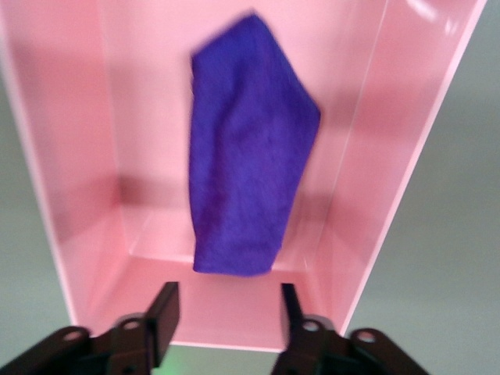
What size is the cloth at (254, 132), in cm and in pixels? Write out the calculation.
Physical span ≈ 24.0 cm
Edges: (251, 275), (257, 17)
Span in the image = √((257 - 251)² + (275 - 17)²) = 258 px
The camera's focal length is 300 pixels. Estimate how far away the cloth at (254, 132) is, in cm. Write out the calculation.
Distance = focal length × physical span / span in the image = 300 × 24.0 / 258 = 27.9 cm
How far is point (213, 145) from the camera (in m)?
0.27
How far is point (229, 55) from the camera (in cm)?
23.1
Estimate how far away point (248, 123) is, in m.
0.26
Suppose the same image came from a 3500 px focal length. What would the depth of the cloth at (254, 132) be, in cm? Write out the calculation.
Distance = focal length × physical span / span in the image = 3500 × 24.0 / 258 = 325.6 cm
